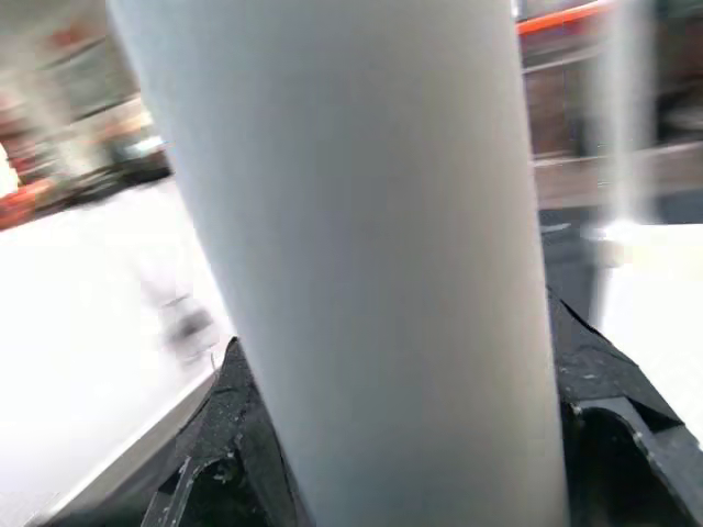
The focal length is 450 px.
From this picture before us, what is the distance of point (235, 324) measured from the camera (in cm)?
5.9

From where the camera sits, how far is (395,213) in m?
0.051

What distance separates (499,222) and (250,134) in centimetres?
3.2

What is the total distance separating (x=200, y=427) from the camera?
0.211ft

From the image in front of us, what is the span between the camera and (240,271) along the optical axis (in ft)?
0.184

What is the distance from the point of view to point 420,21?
0.149 ft

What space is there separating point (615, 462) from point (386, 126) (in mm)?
51

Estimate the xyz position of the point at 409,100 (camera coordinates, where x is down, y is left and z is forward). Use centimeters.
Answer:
(-1.7, -0.6, 4.8)

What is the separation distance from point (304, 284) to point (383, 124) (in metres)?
0.021

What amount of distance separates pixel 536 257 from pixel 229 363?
0.052 metres

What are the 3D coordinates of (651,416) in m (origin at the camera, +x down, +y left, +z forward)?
(0.021, -0.039, 0.057)

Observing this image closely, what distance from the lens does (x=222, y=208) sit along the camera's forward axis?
53 mm

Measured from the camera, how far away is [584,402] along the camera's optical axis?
0.057m

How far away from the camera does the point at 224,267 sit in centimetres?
5.8

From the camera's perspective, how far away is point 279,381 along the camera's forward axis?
5.6cm

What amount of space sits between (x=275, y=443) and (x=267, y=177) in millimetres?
39

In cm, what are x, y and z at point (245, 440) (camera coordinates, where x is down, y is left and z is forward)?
(2.5, 1.5, 6.0)

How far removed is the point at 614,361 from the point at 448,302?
3.0cm
